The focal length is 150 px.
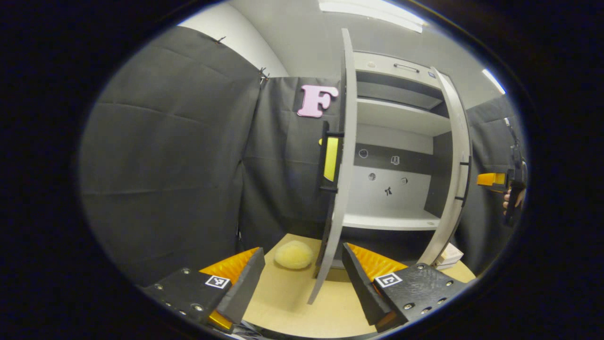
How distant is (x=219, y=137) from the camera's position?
2.505 ft

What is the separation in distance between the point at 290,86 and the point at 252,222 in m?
1.199

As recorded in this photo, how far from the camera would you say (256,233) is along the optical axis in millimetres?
979

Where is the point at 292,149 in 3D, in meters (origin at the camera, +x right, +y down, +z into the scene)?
(-0.052, -0.171, 0.969)

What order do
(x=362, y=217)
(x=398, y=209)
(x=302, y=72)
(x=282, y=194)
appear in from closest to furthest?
(x=362, y=217) < (x=398, y=209) < (x=282, y=194) < (x=302, y=72)

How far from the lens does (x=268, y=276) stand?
51.0 cm

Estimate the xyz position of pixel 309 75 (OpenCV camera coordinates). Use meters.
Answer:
(0.167, -2.149, 2.365)

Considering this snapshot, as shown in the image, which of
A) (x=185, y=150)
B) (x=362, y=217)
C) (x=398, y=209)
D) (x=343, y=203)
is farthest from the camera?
(x=398, y=209)

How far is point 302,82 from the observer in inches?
39.47

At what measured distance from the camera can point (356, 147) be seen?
68.6cm

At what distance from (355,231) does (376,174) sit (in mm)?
343

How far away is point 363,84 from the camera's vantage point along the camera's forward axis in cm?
52.3

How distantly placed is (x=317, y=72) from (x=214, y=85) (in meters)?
2.375

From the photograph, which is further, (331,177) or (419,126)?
(331,177)

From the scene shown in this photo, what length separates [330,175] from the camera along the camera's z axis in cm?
89.2

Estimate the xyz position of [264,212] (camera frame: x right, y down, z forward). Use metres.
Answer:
(-0.246, 0.305, 0.969)

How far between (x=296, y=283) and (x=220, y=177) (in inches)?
29.21

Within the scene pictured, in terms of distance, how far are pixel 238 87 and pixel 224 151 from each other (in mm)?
530

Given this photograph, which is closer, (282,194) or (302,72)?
(282,194)

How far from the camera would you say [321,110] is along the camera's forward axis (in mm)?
979

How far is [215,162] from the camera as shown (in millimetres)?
752

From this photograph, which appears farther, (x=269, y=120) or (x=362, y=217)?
(x=269, y=120)

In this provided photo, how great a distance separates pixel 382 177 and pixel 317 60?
2.468m
